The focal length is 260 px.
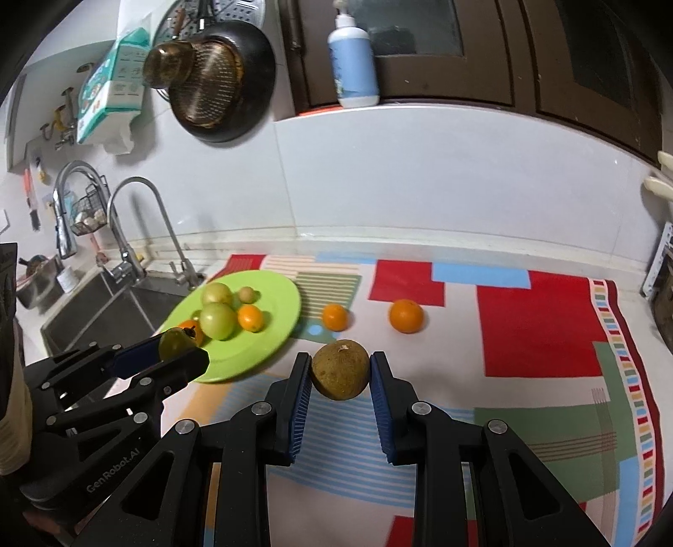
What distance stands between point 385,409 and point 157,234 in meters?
0.742

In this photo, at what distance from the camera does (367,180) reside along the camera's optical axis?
14.03 inches

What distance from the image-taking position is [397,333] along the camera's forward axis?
0.298 meters

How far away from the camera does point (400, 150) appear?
12.38 inches

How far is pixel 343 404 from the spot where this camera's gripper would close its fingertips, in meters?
0.129

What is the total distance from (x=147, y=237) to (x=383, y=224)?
675mm

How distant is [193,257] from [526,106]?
741mm

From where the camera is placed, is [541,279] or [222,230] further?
[222,230]

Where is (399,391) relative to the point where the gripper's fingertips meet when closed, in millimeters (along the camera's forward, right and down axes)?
(-38, 21, 2)

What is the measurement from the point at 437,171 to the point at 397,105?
4.29 inches

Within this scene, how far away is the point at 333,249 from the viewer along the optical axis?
0.429 m

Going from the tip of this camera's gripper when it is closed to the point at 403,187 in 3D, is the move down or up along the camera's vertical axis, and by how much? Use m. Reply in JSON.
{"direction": "up", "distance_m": 0.183}

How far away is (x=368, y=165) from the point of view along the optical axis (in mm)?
340

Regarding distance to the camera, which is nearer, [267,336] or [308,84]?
[267,336]

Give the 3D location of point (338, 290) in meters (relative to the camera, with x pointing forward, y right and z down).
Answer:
(0.378, -0.002, 0.001)

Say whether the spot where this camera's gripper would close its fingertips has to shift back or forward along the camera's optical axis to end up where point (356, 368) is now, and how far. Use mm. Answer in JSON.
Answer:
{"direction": "back", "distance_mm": 21}

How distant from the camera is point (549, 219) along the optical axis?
28.9cm

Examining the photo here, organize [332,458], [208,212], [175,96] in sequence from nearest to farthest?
[332,458] < [175,96] < [208,212]

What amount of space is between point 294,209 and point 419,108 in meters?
0.259

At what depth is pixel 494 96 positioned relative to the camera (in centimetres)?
26.1

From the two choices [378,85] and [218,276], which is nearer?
[378,85]

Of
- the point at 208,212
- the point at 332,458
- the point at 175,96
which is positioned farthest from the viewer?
the point at 208,212

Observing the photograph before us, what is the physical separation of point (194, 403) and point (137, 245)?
0.666 m

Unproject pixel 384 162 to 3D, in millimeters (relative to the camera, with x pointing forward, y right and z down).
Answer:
(331, 62, -180)

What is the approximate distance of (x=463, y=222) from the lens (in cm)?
34.9

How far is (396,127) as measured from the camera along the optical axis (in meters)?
0.295

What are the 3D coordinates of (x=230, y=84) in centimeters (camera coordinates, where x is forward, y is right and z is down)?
(26.0, -15.8, -29.5)
